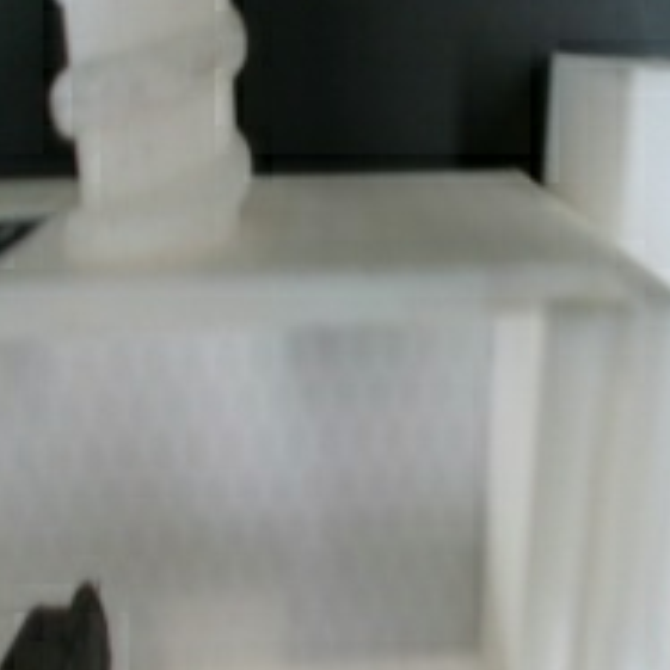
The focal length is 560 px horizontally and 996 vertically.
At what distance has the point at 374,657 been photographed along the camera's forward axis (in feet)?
0.416

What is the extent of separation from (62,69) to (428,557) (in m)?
0.090

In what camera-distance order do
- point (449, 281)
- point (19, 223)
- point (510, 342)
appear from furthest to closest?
point (510, 342)
point (19, 223)
point (449, 281)

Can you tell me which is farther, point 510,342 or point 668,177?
point 510,342

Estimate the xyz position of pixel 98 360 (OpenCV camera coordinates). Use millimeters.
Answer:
(-46, 3, 113)

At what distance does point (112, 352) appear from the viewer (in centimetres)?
11.2

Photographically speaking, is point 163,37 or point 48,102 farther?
point 48,102

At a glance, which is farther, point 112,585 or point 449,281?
point 112,585

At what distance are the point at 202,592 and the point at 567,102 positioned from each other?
0.091m

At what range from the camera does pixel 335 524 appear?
0.120m

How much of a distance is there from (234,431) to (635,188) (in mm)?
77

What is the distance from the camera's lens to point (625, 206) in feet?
0.267

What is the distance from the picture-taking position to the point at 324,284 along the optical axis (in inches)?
2.64

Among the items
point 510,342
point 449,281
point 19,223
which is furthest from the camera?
point 510,342

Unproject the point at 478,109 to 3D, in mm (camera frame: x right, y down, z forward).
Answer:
(28, -24, 108)

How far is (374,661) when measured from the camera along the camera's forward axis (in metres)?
0.127

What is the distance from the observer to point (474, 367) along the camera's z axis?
0.378 ft

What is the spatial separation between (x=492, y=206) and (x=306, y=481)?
52 millimetres

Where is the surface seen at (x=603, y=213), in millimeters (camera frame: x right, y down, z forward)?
(41, -11, 86)

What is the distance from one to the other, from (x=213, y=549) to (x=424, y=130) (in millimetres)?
65

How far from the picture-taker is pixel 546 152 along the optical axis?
10.8cm

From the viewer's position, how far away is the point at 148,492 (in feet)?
0.387

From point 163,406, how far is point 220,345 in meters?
0.014
